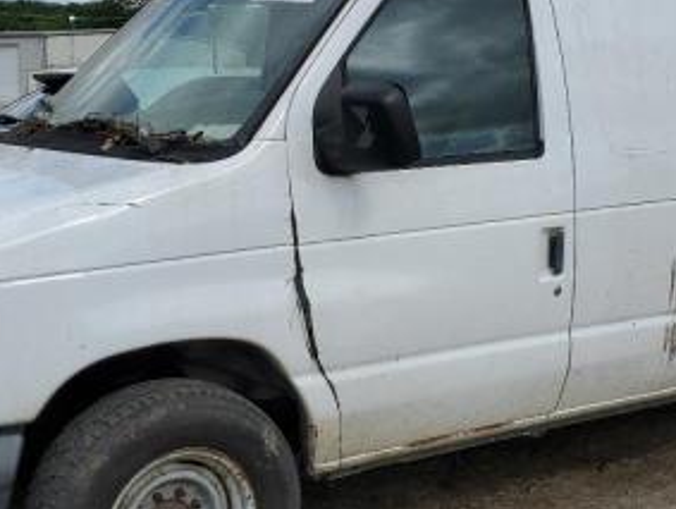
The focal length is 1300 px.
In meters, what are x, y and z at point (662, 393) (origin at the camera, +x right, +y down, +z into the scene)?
(1.26, 0.54, 4.99)

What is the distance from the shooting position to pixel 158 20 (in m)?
4.90

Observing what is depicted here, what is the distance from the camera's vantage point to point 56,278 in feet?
11.8

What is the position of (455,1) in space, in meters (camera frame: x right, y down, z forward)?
(0.40, -0.86, 4.39)

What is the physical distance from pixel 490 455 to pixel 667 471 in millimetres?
772

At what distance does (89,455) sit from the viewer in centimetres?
367

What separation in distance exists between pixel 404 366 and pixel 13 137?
1.65 m

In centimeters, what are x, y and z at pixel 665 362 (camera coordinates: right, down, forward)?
(125, 41, 492)

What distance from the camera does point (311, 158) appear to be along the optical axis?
3.97m

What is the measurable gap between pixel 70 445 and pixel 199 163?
89cm

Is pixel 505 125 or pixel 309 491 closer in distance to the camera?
pixel 505 125

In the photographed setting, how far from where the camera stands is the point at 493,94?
4.41m

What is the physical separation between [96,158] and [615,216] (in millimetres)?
1820

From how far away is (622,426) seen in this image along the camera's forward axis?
20.4 ft

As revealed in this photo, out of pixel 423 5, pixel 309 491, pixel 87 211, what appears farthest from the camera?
pixel 309 491

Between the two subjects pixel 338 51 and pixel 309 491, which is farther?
pixel 309 491

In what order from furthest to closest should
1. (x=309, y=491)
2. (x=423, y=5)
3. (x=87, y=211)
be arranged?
(x=309, y=491)
(x=423, y=5)
(x=87, y=211)

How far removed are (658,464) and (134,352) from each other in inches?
111

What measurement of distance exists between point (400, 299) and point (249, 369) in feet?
1.73

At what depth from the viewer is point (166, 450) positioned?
3.79m

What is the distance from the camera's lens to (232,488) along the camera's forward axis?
399 centimetres

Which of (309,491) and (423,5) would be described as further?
(309,491)

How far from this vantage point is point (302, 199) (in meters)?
3.96
